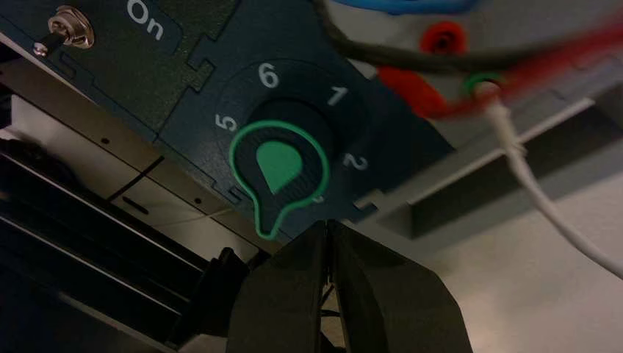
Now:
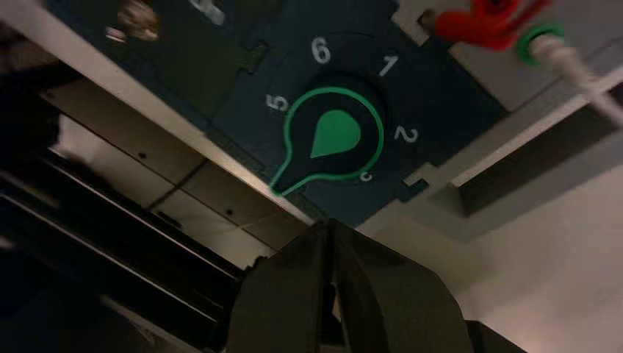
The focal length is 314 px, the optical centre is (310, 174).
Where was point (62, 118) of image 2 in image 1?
[15, 98]
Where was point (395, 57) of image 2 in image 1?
[344, 89]
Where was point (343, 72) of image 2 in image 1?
[291, 98]
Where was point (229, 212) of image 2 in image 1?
[198, 200]
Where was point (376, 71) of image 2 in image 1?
[325, 100]
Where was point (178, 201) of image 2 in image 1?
[144, 189]
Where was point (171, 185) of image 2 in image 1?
[137, 172]
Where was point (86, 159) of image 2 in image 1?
[42, 140]
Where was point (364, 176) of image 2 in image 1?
[315, 197]
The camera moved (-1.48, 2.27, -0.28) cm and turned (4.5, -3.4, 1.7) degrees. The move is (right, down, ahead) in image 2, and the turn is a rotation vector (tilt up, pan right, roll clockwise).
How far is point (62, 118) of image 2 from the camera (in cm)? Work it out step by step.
Match in image 1: (15, 98)
Lens distortion: small
With the camera's turn undone = (15, 98) rotated by (-4.5, 3.4, -1.7) degrees = (50, 135)
Shift in y = 135 − 118 = 17 px
Pixels from centre = 135 − 174 = -39 px
Depth = (focal length × move down − pixels from centre × move ahead) / shift = (314 × 2.27 − (-39) × (-0.28)) / 17 = (712.78 − 10.92) / 17 = 701.86 / 17 = 41.3 cm
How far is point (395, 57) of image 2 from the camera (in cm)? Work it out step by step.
Match in image 1: (344, 89)
Lens distortion: small
With the camera's turn undone = (344, 89) rotated by (-4.5, 3.4, -1.7) degrees = (360, 113)
Shift in y = 113 − 57 = 56 px
Pixels from centre = 113 − 174 = -61 px
Depth = (focal length × move down − pixels from centre × move ahead) / shift = (314 × 2.27 − (-61) × (-0.28)) / 56 = (712.78 − 17.08) / 56 = 695.7 / 56 = 12.4 cm
